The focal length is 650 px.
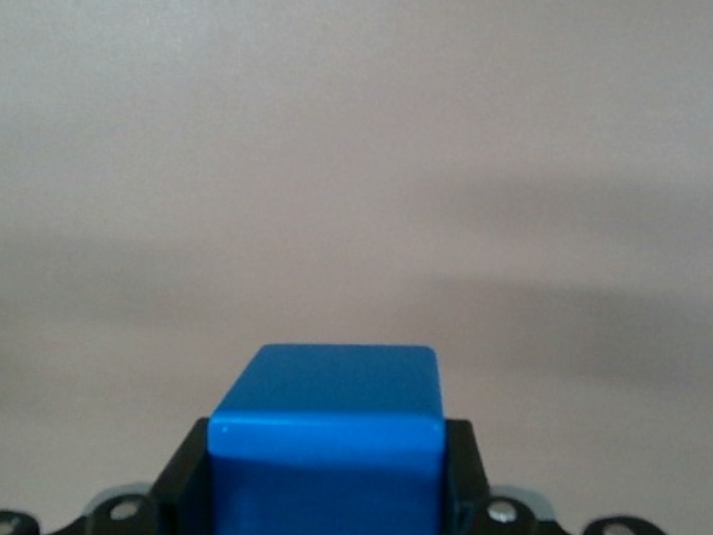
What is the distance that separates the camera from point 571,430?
1.360ft

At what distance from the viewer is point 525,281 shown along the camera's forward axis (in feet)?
1.29

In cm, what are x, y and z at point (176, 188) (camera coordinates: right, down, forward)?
(-11.0, -4.9, 39.7)

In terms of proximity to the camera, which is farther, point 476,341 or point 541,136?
point 476,341

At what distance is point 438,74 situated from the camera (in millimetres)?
364

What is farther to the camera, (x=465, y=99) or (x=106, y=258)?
(x=106, y=258)

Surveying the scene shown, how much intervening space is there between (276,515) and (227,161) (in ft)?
0.92

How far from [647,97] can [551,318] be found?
142 millimetres

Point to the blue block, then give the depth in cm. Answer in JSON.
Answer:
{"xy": [328, 487], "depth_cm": 13.8}

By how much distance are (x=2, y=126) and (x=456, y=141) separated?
0.909 ft

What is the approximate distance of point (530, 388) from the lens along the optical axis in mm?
410

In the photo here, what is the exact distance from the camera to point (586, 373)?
0.40 m

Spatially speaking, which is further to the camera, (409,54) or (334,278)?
(334,278)

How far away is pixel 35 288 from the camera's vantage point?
0.42 m

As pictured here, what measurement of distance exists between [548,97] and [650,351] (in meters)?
0.17

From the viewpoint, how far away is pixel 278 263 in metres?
0.40

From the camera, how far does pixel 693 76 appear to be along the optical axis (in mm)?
351

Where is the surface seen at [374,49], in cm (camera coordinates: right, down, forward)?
(1.1, -12.5, 36.4)
